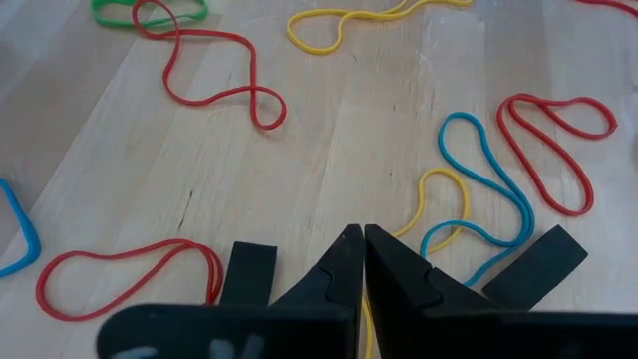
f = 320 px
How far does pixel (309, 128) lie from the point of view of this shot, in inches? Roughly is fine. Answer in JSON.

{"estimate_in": 8}

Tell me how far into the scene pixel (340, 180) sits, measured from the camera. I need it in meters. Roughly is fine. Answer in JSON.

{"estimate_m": 0.18}

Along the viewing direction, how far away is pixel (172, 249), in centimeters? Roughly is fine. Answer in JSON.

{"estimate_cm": 16}

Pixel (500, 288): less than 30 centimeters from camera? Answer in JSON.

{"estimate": true}

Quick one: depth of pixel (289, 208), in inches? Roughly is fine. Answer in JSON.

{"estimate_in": 7}

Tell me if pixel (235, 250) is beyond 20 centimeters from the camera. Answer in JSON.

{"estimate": false}

